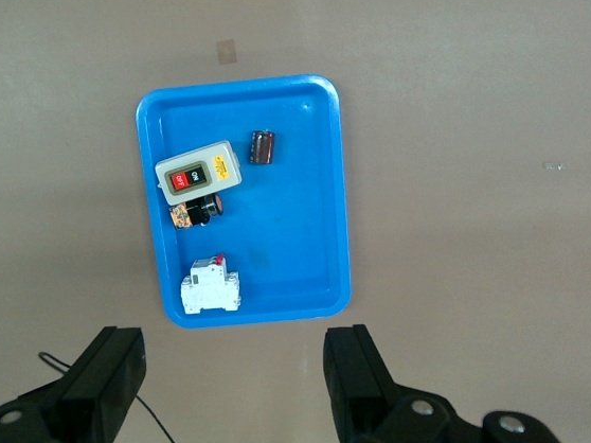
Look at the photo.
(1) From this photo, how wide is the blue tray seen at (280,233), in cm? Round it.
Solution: About 26 centimeters.
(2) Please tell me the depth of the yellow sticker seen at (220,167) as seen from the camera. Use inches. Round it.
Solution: About 20 inches.
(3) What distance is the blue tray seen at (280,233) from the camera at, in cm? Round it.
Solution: Around 59 centimeters.
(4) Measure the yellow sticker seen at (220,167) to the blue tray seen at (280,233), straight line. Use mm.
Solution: It's about 137 millimeters.
